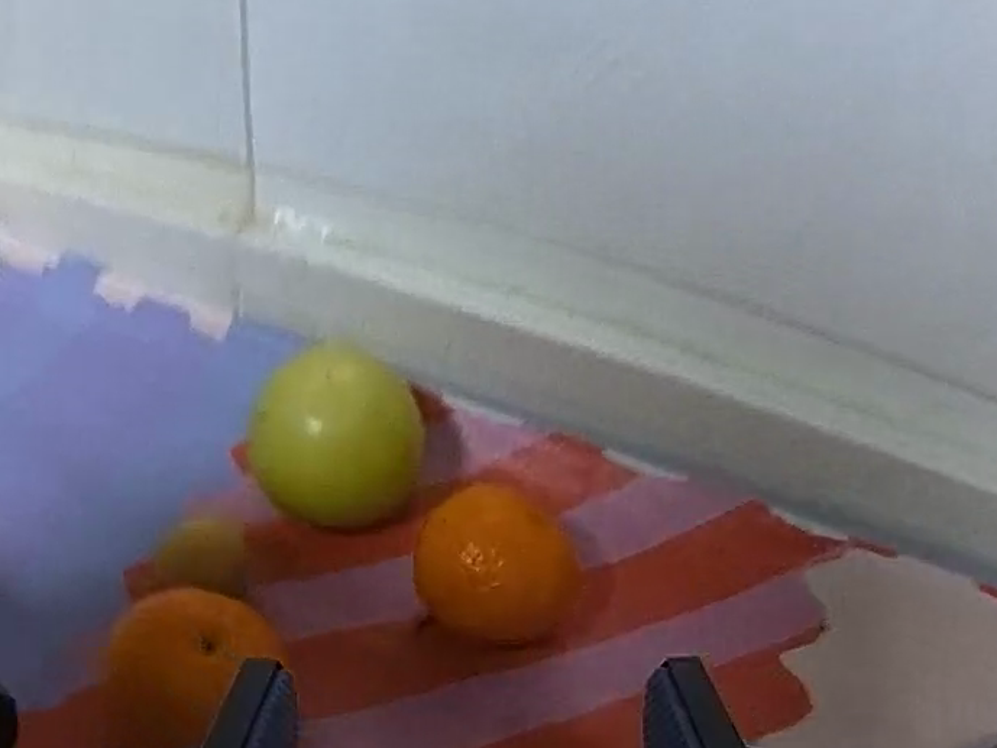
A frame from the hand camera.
> Dragging the mouse pointer from the small orange fruit at pixel (494, 569) to the green apple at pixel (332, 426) in this image, which way would it move, right or left?
left
> Suppose the green apple stays put and the small orange fruit at pixel (494, 569) gets nudged away from it. Seen from the camera, does the small orange fruit at pixel (494, 569) slide right or left?
right
> If you read the image row by row starting at the top edge, which of the small orange fruit at pixel (494, 569) or the green apple comes up first?
the green apple
